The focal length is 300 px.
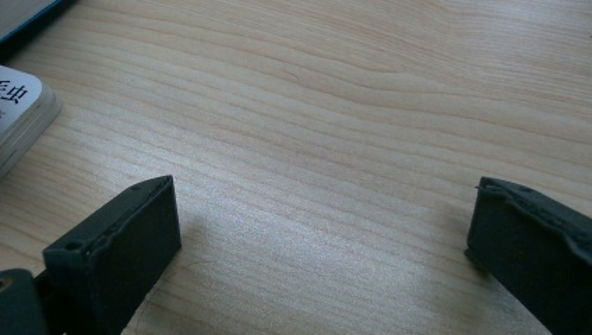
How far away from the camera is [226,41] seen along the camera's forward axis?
0.451 feet

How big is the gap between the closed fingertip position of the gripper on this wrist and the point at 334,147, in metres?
0.017

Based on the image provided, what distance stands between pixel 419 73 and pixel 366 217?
70mm

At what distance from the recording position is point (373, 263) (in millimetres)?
94

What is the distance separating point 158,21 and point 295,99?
0.081 meters

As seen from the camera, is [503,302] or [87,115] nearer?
[503,302]

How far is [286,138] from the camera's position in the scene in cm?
11.4

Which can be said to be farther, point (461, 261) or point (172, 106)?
point (172, 106)

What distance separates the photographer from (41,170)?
0.357ft

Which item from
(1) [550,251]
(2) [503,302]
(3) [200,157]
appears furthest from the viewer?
(3) [200,157]

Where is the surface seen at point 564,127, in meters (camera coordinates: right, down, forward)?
(0.104, -0.016, 0.116)

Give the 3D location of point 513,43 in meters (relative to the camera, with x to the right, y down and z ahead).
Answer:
(0.099, -0.056, 0.136)

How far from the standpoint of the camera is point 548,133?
11.5cm

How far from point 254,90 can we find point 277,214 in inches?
2.13

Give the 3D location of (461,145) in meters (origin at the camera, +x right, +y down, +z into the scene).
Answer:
(0.062, -0.008, 0.113)

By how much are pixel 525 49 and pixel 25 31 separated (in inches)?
9.02

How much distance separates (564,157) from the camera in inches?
4.35

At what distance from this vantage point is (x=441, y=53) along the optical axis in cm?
13.4

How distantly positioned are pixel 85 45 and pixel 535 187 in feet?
0.633

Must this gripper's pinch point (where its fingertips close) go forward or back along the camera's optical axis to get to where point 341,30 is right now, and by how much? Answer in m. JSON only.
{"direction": "forward", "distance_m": 0.028}

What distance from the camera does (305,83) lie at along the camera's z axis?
4.98 inches

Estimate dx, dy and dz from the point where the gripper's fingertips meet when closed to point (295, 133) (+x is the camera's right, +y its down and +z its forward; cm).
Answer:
(-0.9, -2.2, 0.3)

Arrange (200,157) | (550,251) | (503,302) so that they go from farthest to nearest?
(200,157)
(503,302)
(550,251)

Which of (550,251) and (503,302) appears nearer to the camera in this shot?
(550,251)

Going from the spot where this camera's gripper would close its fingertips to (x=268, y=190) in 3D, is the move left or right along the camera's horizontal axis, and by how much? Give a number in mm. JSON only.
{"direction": "left", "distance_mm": 18}

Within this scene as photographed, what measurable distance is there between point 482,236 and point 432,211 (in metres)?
0.023

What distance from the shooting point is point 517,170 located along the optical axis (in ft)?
0.355
